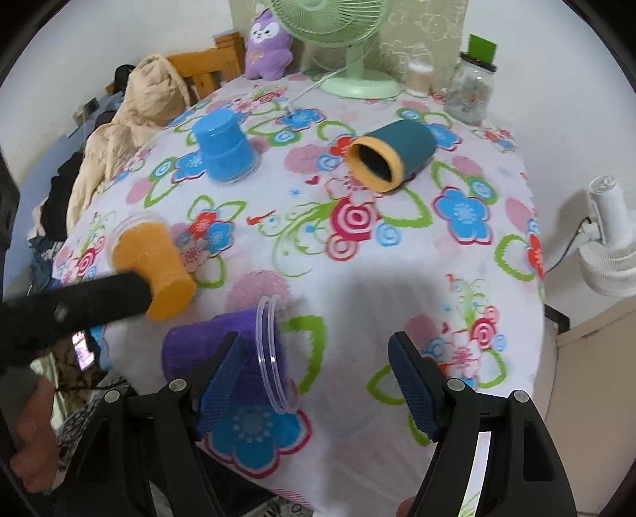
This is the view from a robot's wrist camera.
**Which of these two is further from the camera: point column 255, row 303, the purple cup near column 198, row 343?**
point column 255, row 303

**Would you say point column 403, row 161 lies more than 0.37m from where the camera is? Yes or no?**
no

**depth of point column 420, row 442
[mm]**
144mm

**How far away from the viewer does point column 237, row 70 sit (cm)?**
49.9cm

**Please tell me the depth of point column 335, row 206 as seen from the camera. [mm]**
247mm

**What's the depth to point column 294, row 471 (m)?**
0.140m

